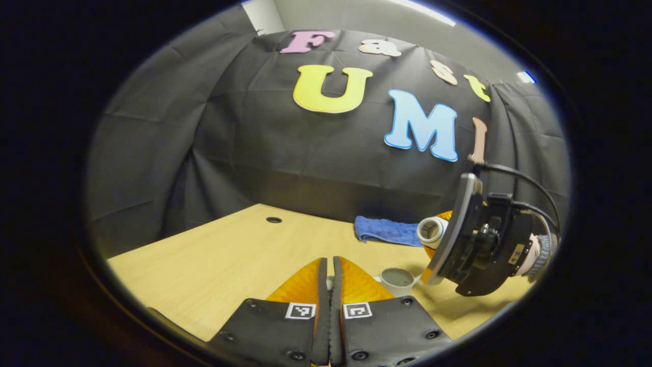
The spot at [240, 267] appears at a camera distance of 25.2cm.
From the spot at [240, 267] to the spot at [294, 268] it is 11.1cm.
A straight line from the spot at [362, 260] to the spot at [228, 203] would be 66.2cm long.
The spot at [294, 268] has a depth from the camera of 29.6cm.
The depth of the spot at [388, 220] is 67.1cm.
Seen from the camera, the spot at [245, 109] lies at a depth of 61.4cm.
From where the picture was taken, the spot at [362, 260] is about 37.9cm away.
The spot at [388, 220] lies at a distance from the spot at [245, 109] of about 87.9cm.
